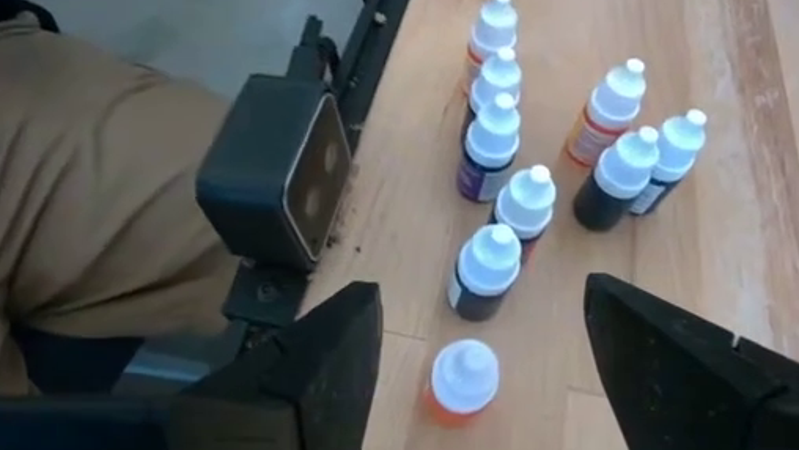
- Quick one: left or right to back the gripper off from the bottle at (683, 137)?
= left
- To get to the white cap at (467, 367) in this view, which way must the bottle slide, left or right?
= left
- In the image, should the white cap at (467, 367) move up or down to reach the bottle?
= up
- Would the fingertips overshoot the bottle if the gripper advanced 0.03 m?
= No.
